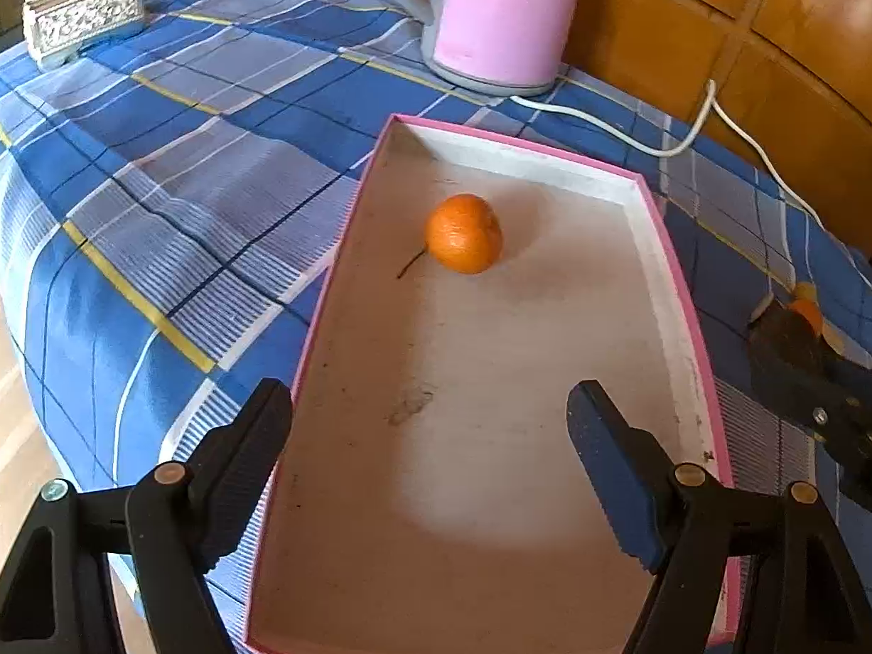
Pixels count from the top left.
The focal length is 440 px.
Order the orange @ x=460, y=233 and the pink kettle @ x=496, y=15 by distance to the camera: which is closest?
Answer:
the orange
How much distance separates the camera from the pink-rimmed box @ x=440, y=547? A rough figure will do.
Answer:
approx. 14 centimeters
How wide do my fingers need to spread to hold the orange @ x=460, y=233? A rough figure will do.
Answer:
approx. 4 centimeters
